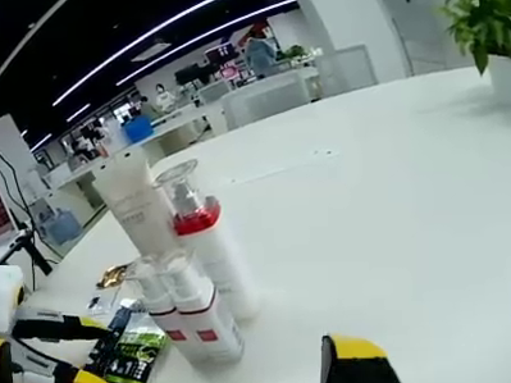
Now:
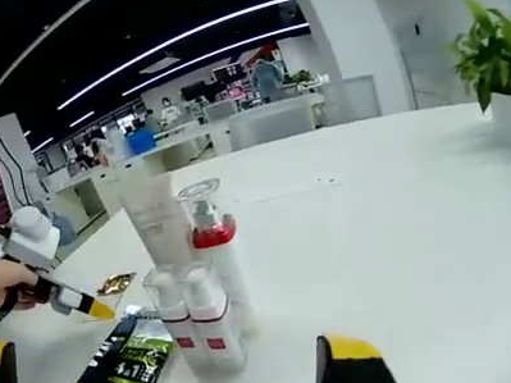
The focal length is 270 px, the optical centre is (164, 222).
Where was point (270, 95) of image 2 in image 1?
[264, 72]
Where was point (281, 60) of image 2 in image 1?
[272, 37]
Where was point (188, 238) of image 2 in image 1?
[170, 225]
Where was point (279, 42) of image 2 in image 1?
[270, 19]
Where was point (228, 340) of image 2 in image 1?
[219, 330]
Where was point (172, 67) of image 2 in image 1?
[163, 52]
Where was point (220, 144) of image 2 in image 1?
[217, 125]
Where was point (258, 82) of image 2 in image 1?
[251, 60]
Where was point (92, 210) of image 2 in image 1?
[96, 202]
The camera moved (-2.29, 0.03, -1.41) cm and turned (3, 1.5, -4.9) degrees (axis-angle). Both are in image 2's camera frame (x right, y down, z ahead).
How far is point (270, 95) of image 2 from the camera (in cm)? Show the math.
Same point in image 1: (264, 72)
Lens distortion: too large to triangulate
Depth by eye ≈ 319.3 cm
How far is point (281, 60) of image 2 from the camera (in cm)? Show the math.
Same point in image 1: (272, 37)
Lens distortion: too large to triangulate
Depth by eye ≈ 441.8 cm
